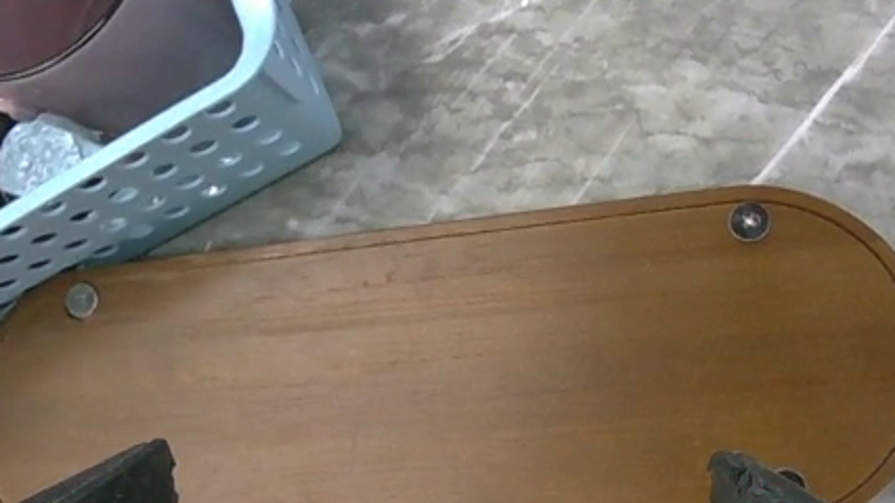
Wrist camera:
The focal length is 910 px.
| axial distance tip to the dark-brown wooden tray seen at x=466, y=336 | 10 cm |
